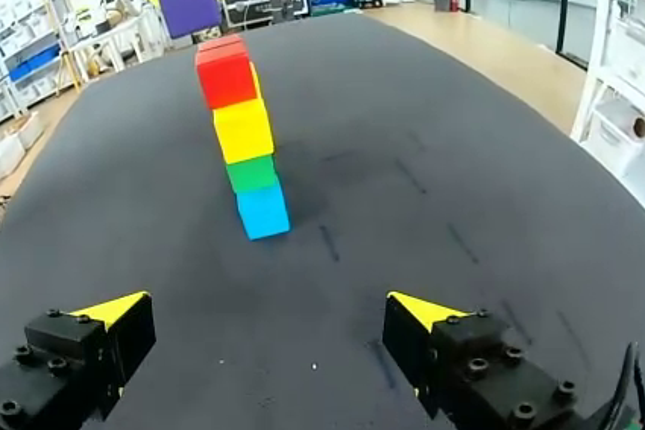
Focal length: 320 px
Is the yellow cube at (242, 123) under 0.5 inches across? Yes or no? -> No.
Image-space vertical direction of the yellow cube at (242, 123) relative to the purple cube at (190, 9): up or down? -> down
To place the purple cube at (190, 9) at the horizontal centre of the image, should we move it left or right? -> right
